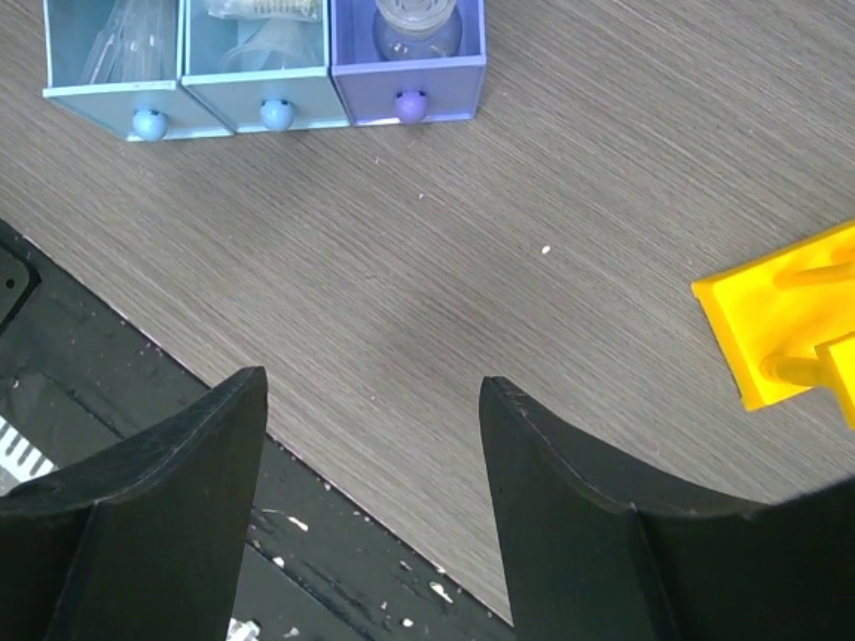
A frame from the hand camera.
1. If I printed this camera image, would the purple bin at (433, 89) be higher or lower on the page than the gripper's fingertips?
higher
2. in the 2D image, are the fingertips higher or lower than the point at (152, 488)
higher
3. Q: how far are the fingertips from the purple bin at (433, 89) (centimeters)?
21.1 cm
